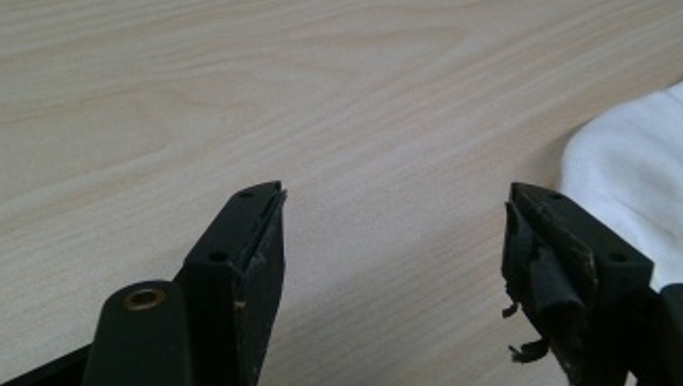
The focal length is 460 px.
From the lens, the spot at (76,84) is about 15.7 centimeters away.
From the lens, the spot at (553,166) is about 15.8 centimeters away.
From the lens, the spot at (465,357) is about 12.1 centimeters away.
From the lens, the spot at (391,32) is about 18.7 centimeters away.
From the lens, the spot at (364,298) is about 12.7 centimeters away.
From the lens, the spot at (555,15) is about 20.5 centimeters away.
